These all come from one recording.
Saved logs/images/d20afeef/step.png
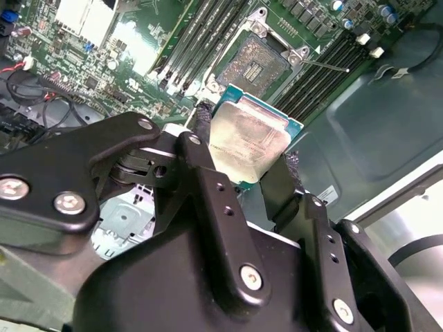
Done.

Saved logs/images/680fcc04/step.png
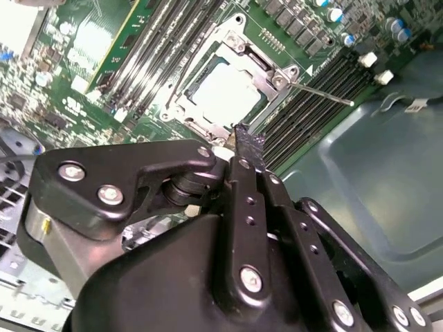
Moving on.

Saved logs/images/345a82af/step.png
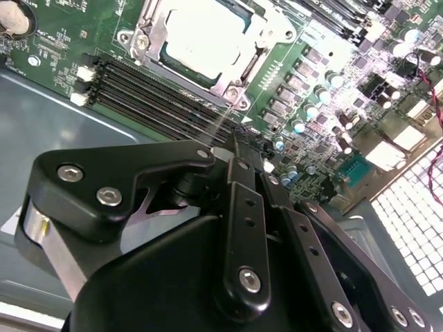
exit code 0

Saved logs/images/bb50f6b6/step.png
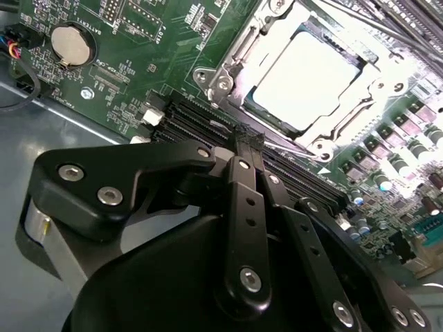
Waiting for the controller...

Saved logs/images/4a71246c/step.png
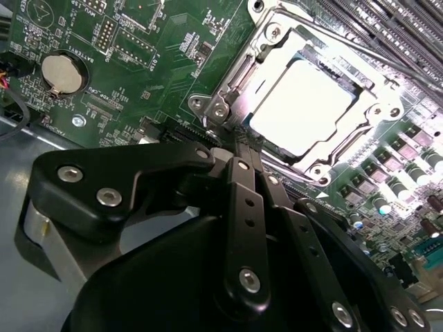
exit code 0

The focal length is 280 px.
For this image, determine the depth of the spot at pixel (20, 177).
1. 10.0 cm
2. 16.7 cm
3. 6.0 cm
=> 2
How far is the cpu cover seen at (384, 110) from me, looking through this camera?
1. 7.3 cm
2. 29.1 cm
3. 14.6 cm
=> 3
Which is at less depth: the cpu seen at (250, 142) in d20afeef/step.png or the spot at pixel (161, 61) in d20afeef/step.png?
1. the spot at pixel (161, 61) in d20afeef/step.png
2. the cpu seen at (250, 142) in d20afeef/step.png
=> 2
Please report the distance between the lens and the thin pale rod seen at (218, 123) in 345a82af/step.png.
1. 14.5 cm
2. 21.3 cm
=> 2
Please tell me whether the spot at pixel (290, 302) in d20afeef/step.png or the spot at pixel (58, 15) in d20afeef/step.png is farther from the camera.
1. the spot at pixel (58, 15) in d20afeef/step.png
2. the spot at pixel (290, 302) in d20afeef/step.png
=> 1
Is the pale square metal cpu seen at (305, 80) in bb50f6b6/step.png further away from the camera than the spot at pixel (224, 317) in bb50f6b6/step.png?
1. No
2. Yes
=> 2
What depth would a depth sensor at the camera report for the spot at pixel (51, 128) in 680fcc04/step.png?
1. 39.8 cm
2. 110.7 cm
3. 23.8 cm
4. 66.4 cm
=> 3
